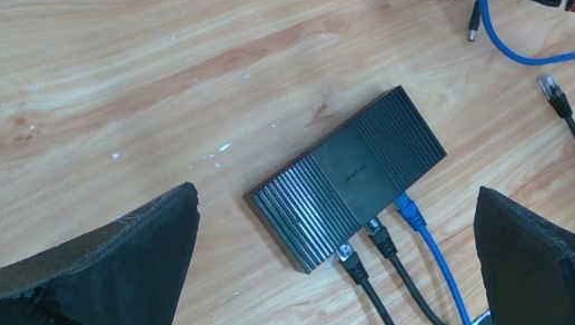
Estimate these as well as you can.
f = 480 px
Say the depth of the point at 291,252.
32 cm

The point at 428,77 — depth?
39 cm

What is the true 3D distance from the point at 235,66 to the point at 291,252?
14 cm

